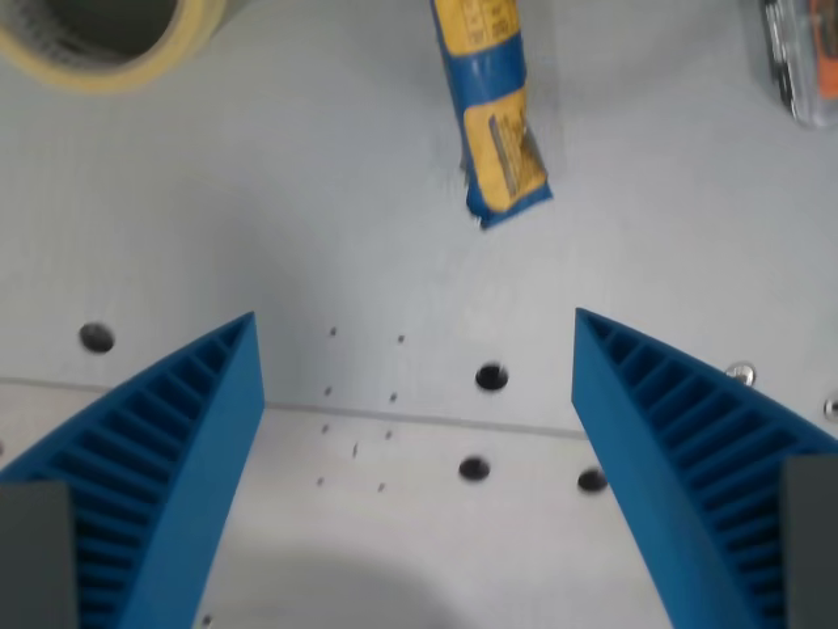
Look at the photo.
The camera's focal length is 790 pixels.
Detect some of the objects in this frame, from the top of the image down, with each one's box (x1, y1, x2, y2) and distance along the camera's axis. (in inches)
1. masking tape roll: [0, 0, 228, 94]; 12.6 in
2. blue and yellow wrapper: [431, 0, 551, 228]; 12.9 in
3. metal screw: [725, 362, 757, 387]; 17.1 in

